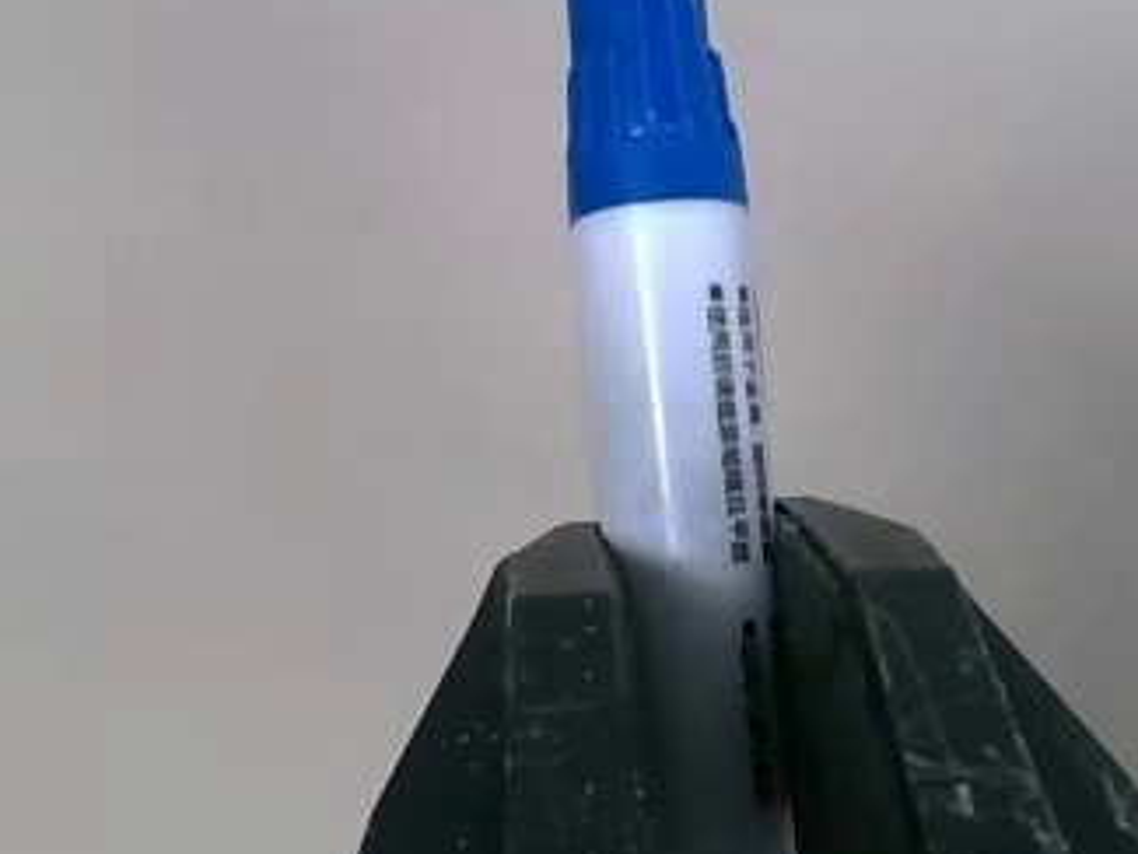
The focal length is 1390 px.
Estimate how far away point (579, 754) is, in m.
0.069
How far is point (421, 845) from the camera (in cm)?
6.6
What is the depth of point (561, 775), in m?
0.068
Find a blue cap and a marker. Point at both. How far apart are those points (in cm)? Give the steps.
Blue cap: at (649, 113), depth: about 9.8 cm
Marker: at (660, 183), depth: about 9.7 cm
Gap across the image: about 0.5 cm
Depth gap = 9.8 - 9.7 = 0.1 cm
Total distance = sqrt(gap across the image^2 + depth gap^2) = sqrt(0.5^2 + 0.1^2) = 0.5 cm
